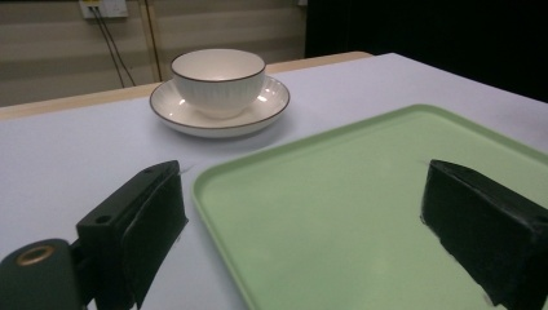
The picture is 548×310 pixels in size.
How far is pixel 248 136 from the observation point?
1.139ft

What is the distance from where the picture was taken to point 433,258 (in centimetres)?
21.7

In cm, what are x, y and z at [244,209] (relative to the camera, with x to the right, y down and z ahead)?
(-2.6, 4.8, 24.7)

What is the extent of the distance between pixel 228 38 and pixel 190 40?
0.215 m

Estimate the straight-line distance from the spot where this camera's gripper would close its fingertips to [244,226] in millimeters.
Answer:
134

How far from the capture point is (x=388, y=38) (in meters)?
1.047

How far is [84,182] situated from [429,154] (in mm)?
373

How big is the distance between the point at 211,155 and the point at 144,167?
0.228ft

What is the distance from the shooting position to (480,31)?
80.5 cm

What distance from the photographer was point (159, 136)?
33.7cm

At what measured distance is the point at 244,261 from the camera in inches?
8.12

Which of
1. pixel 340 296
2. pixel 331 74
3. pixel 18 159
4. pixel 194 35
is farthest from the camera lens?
pixel 194 35

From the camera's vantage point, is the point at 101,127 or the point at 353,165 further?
the point at 101,127

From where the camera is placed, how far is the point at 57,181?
0.266m

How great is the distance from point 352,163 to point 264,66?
0.160m

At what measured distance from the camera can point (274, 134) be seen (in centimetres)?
35.4

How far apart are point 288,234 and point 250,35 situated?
1.608 metres

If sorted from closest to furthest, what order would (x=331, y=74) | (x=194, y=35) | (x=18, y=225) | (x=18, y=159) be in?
(x=18, y=225), (x=18, y=159), (x=331, y=74), (x=194, y=35)

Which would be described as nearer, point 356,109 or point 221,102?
point 221,102

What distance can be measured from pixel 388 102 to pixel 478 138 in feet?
0.442

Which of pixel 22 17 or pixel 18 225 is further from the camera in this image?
pixel 22 17

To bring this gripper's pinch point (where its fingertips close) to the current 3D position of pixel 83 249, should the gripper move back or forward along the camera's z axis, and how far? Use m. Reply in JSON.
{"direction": "back", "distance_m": 0.054}

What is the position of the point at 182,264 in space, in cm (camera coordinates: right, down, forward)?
(-6.7, 8.0, 20.5)

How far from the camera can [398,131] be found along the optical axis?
372 mm

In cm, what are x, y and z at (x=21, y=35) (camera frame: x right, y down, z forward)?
(-97.1, -46.1, 107.2)

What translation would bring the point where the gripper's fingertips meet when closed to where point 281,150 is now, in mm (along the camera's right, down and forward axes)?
(-2, -13, 197)

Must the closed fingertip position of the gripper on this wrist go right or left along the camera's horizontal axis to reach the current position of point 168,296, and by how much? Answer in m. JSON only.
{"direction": "left", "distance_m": 0.080}
